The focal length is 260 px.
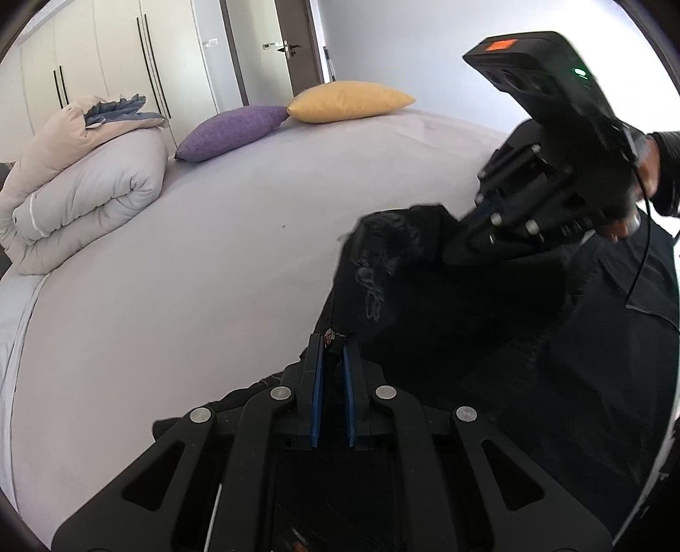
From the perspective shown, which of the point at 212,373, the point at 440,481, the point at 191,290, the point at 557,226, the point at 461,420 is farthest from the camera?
the point at 191,290

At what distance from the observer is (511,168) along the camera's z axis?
5.91 inches

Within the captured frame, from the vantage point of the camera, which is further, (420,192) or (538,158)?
(420,192)

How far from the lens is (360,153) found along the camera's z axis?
53.9cm

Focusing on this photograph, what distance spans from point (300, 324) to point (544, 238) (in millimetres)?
218

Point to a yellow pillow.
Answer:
(349, 102)

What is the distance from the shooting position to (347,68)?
82.79 inches

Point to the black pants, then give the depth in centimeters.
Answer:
(468,323), 17.3 centimeters

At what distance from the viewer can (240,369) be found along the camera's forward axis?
0.730ft

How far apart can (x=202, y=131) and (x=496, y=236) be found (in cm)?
86.3

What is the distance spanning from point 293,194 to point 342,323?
1.198 ft

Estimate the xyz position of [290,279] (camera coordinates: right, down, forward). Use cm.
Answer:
(-5.0, 0.6, 29.6)

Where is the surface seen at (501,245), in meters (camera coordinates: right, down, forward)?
(0.104, -0.018, 0.140)

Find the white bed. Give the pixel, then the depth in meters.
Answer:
(170, 276), 0.333 meters

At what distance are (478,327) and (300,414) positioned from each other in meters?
0.155

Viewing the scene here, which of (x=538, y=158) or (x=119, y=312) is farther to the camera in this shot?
(x=119, y=312)

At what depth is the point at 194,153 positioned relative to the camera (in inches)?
26.76

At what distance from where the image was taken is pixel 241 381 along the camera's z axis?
214 mm

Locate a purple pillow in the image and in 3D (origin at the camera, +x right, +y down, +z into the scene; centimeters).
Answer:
(232,132), at (-32.8, -45.5, 70.4)

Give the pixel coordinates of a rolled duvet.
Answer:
(81, 187)

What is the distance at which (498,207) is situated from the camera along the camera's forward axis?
0.150m

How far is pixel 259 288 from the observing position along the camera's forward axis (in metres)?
0.291
